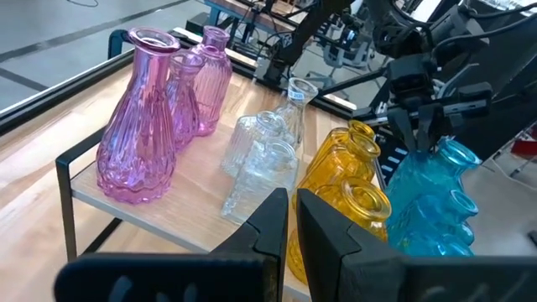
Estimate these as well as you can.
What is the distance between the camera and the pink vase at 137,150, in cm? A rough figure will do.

23 cm

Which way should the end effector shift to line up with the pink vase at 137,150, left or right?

left

